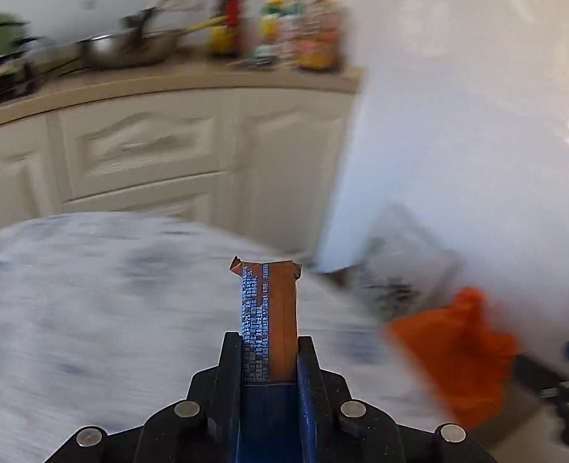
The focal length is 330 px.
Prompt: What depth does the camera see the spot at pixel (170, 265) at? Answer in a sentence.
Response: The distance between the lens and the spot at pixel (170, 265) is 27.2 centimeters.

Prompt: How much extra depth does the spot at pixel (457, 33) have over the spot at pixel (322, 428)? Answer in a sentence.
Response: Along the viewing axis, the spot at pixel (457, 33) lies beyond the spot at pixel (322, 428) by 54.1 centimeters.

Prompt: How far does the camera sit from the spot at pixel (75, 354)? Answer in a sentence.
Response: From the viewpoint of this photo, the spot at pixel (75, 354) is 18.2 centimeters away.

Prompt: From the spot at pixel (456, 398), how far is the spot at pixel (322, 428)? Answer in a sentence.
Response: The spot at pixel (322, 428) lies at a distance from the spot at pixel (456, 398) of about 71.8 centimeters.

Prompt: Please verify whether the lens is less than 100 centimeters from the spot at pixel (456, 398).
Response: Yes.

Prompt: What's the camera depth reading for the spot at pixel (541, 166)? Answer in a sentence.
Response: As far as I can tell, the spot at pixel (541, 166) is 52.8 centimeters from the camera.

